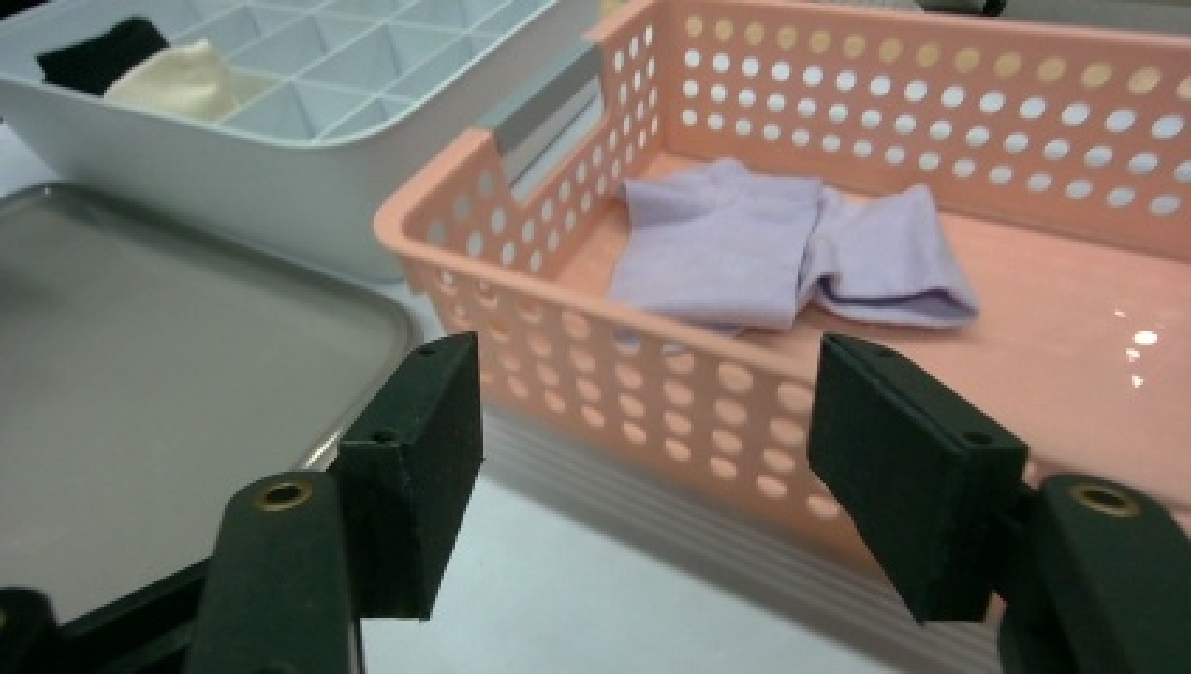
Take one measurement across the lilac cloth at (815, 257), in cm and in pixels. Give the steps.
Physical span ≈ 14.0 cm
Edges: (630, 233), (964, 278)
Span in the image = sqrt((964 - 630)^2 + (278 - 233)^2) = 337 px
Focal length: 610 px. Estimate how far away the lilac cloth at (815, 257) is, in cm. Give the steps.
Depth = focal length * physical span / span in the image = 610 * 14.0 / 337 = 25.3 cm
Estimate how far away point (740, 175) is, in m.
0.302
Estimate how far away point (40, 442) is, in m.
0.242
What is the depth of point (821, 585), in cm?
18.2
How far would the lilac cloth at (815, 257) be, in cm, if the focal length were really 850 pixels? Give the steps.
Depth = focal length * physical span / span in the image = 850 * 14.0 / 337 = 35.3 cm
